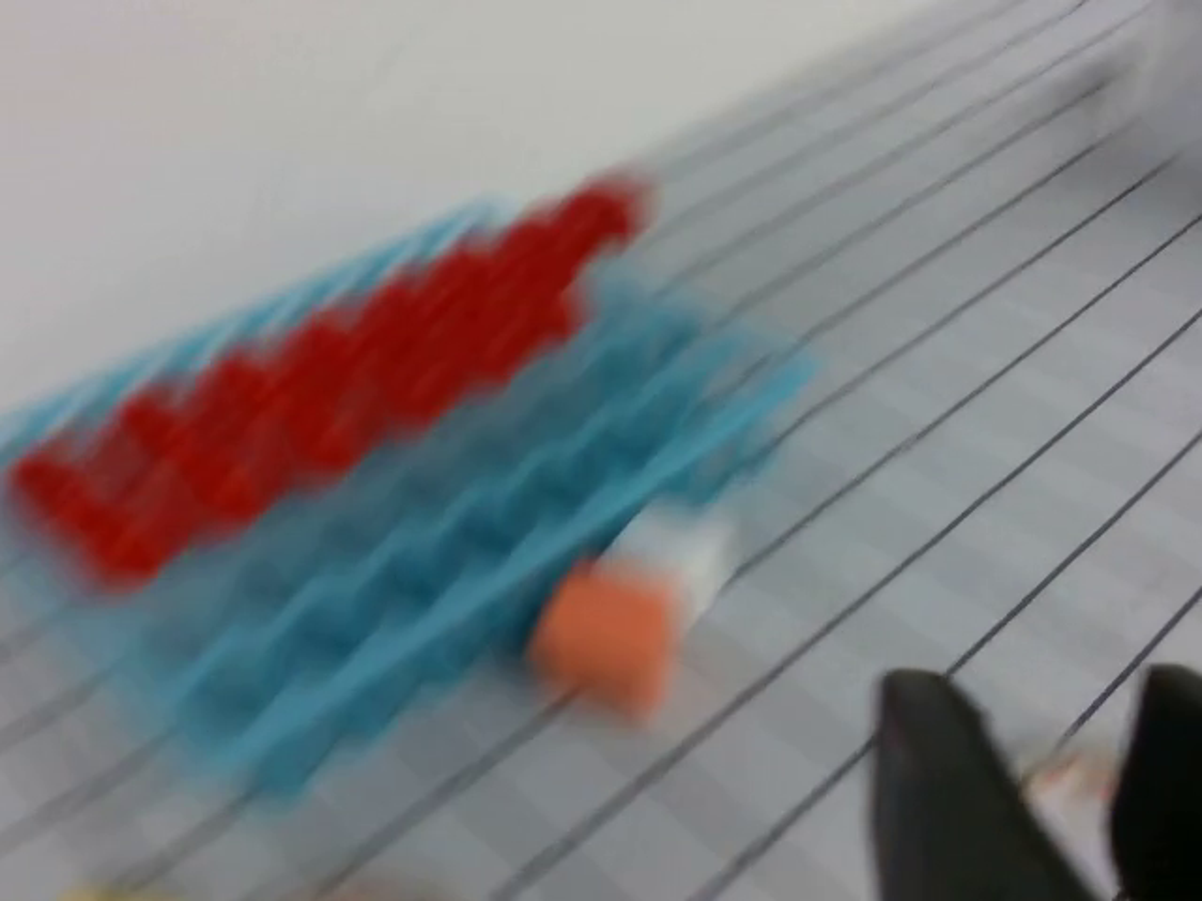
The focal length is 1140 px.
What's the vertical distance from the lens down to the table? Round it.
32 cm.

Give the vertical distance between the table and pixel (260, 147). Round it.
10 cm.

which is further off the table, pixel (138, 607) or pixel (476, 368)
Pixel (476, 368).

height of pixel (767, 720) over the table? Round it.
0 cm.

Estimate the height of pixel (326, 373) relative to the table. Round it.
11 cm.

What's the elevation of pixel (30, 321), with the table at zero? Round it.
7 cm.

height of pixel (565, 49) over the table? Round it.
10 cm.

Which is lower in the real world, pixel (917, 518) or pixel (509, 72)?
Pixel (917, 518).

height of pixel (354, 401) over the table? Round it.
11 cm.

